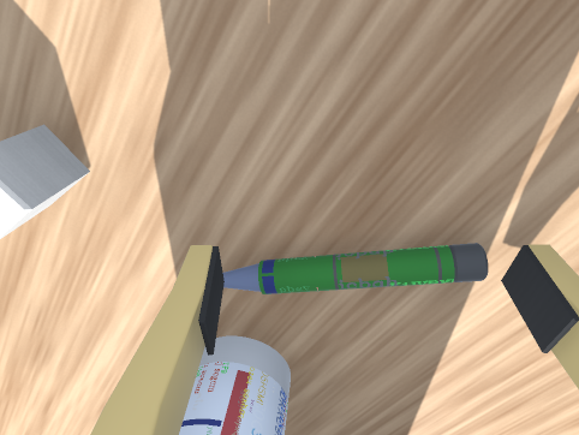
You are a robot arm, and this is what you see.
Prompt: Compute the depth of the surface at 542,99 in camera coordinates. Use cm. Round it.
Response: The surface at 542,99 is at a depth of 11 cm.

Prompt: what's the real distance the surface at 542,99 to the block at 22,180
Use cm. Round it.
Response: Taking depth into account, the surface at 542,99 and the block at 22,180 are 16 cm apart.

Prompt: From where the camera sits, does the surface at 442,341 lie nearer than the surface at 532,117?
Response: no

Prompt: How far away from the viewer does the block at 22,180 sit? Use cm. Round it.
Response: The distance between the lens and the block at 22,180 is 11 cm.

